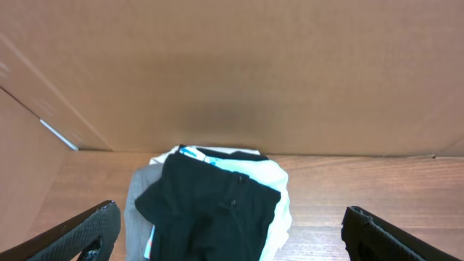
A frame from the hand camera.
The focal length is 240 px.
Is the gripper to the left of the dark cloth seen at 208,207 in the image? Answer yes or no. No
Still short of the dark cloth seen at 208,207 after the jaws advance 0.1 m straight ahead? Answer yes or no. Yes
